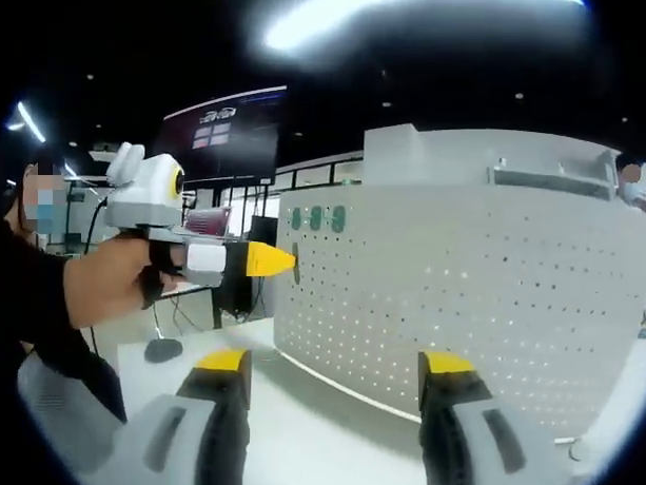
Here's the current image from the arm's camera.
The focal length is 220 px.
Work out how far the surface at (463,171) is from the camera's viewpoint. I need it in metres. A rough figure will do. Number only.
2.17
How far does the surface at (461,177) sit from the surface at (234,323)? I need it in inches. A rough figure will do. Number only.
123
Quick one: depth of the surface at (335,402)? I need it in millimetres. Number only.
319
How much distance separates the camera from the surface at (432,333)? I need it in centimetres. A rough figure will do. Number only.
26
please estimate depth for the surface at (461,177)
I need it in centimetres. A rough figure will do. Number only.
219
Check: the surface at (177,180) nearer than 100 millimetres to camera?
No
